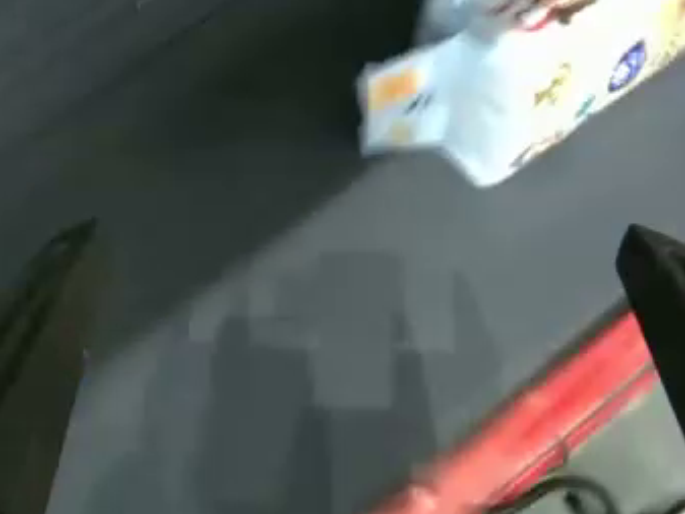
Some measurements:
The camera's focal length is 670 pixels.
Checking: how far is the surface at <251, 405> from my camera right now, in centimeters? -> 32.8
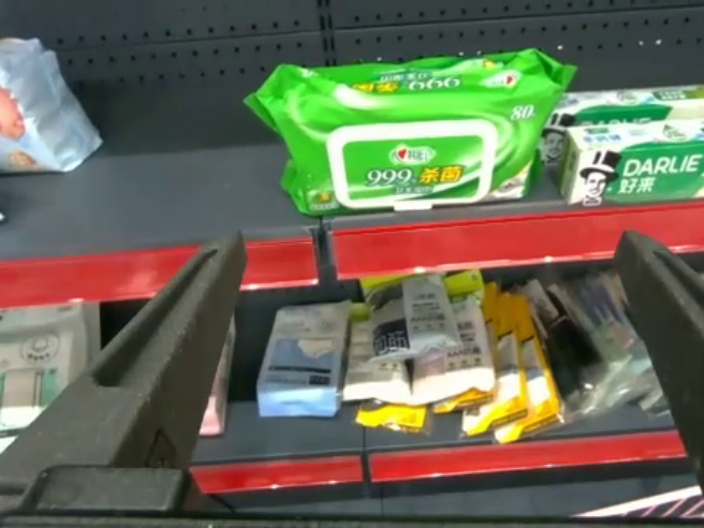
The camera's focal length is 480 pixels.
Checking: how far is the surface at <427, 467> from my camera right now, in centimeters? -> 67.2
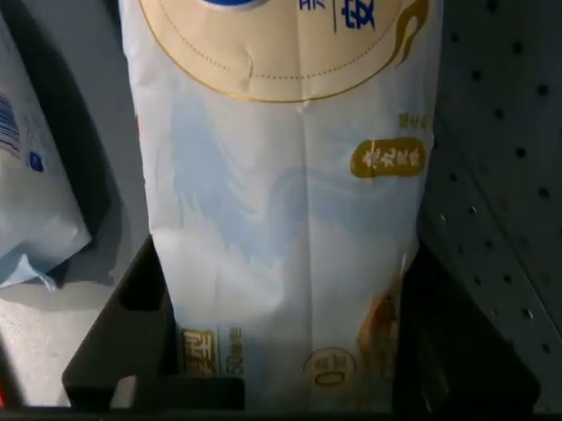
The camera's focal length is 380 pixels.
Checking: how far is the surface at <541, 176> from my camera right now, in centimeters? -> 22.5
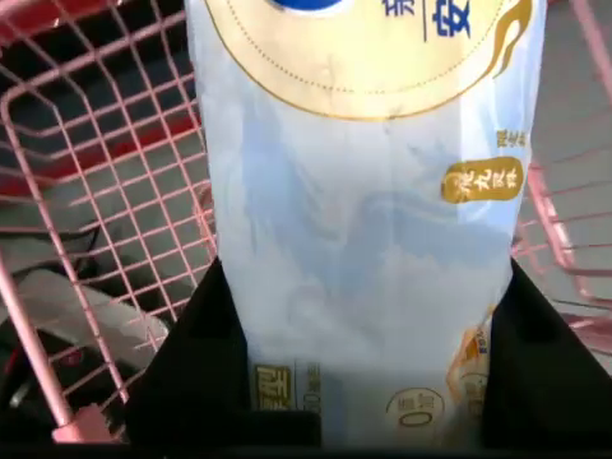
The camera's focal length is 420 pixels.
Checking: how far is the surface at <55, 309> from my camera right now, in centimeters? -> 71.6
